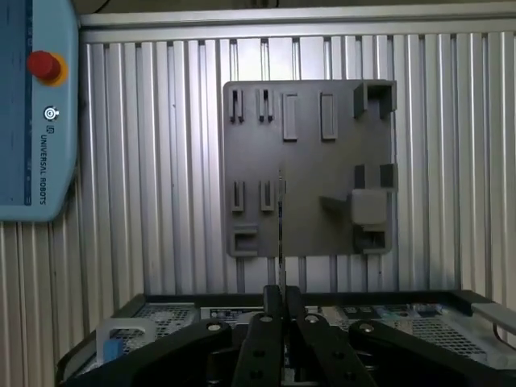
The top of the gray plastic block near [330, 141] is 14.7 cm above the table.
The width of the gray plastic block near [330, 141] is 19.9 cm.
